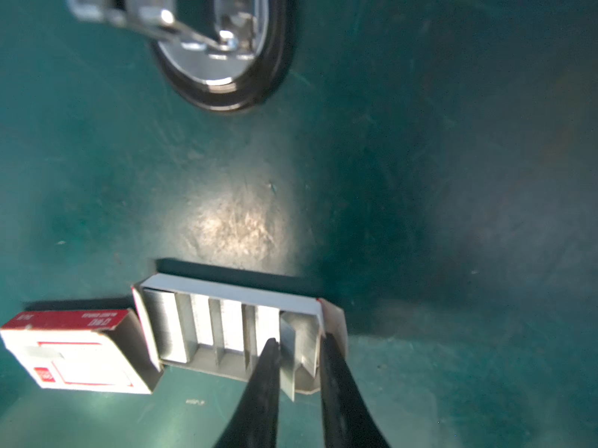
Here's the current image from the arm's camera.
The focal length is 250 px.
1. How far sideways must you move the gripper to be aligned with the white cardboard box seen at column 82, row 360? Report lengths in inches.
left 3.8in
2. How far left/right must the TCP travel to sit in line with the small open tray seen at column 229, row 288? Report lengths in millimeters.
left 24mm
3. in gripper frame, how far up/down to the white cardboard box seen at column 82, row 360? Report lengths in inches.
down 0.9in
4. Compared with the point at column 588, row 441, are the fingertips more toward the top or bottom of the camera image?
top
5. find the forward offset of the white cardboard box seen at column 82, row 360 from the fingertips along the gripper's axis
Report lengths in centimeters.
1.2cm
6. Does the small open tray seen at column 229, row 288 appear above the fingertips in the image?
yes
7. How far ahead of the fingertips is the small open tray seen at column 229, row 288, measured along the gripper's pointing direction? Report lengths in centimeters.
1.2cm
